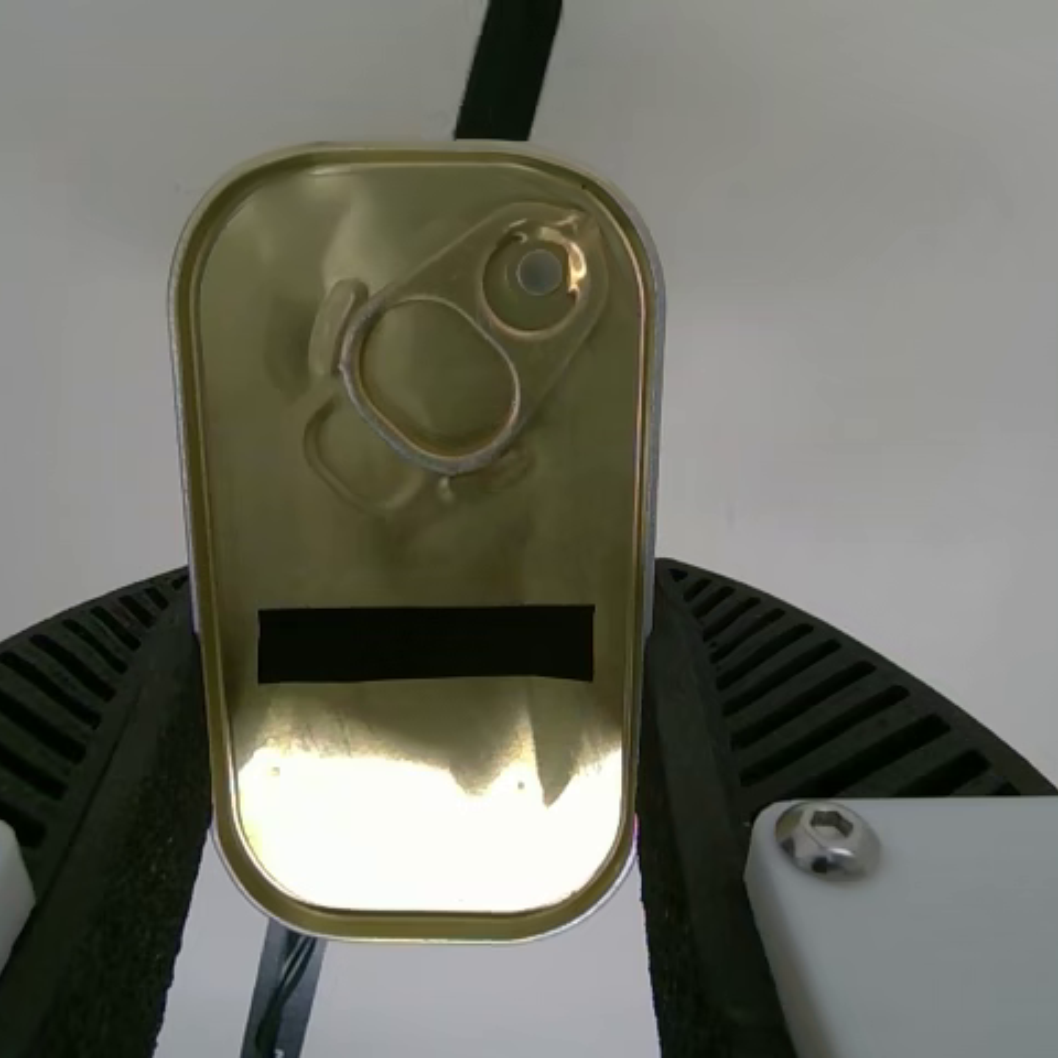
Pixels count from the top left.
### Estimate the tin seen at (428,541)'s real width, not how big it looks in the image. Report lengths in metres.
About 0.053 m.

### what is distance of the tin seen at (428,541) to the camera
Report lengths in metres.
It's 0.098 m away.

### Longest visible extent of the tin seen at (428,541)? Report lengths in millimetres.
Estimated 93 mm.

